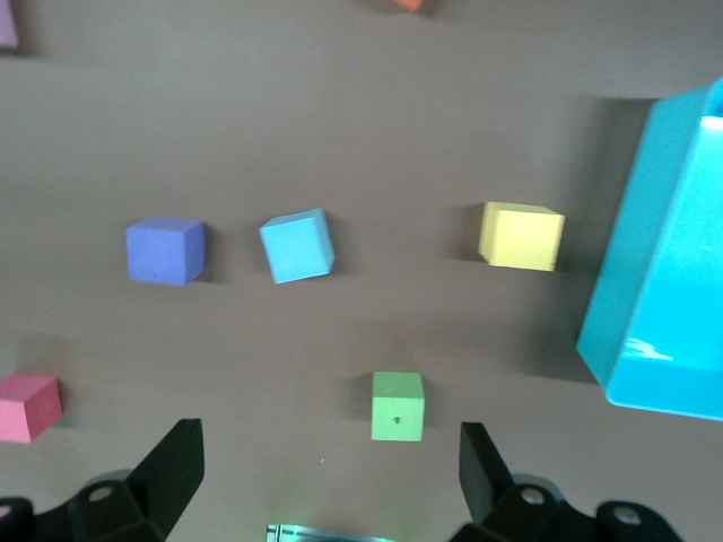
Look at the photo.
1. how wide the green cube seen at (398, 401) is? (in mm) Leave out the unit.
60
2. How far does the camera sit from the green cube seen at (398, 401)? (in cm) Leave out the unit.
51.3
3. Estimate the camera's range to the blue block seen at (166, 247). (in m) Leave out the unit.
0.463
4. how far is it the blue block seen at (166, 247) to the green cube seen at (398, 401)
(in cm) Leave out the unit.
31.1
